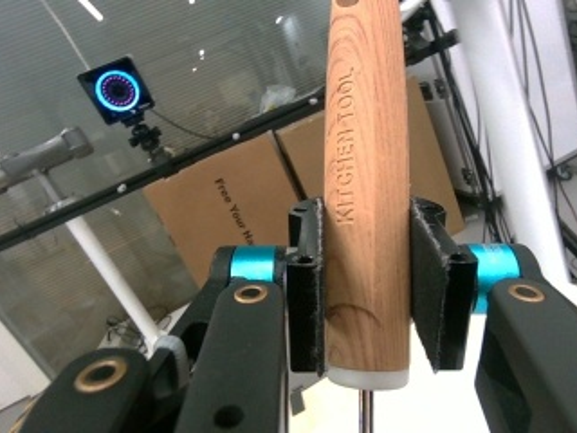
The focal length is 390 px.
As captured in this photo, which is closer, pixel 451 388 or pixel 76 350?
pixel 451 388

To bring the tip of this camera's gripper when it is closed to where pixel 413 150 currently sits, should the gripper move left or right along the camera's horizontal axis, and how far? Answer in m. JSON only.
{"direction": "right", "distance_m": 0.648}

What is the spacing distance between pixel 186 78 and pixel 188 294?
53.69 inches

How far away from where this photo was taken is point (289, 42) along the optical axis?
2.389m

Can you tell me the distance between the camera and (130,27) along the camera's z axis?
2230 mm

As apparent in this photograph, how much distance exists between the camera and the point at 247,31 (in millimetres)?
2337

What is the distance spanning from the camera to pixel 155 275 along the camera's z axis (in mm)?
2589

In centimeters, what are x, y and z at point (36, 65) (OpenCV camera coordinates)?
(-133.2, -80.4, 220.0)

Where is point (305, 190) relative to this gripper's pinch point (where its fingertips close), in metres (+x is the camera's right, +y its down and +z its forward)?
(0.074, -0.139, 1.881)

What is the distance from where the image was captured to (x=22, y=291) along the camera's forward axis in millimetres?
2552

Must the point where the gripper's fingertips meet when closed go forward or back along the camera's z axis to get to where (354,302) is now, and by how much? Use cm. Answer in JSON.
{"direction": "back", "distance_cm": 2.0}

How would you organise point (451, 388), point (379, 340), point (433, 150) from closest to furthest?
point (379, 340) < point (451, 388) < point (433, 150)

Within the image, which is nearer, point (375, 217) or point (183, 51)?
point (375, 217)

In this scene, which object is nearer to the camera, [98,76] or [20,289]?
[98,76]

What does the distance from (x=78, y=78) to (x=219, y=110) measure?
1.515 metres

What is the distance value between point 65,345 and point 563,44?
357.3 cm

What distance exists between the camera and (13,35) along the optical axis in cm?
214.8

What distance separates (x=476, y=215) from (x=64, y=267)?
8.296ft

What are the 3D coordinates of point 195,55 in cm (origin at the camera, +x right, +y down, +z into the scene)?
(-53.2, -93.7, 232.2)

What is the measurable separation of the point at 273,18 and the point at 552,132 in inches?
70.57

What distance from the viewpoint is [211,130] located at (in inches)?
96.12

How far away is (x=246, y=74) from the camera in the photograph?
2.393m

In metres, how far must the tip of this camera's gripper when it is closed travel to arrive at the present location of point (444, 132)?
2.252

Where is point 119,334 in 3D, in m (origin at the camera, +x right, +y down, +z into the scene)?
(-0.999, 0.707, 2.431)

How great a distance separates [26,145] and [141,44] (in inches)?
33.36

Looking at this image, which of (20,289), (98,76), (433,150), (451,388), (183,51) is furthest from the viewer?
(20,289)

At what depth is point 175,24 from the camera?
2.262m
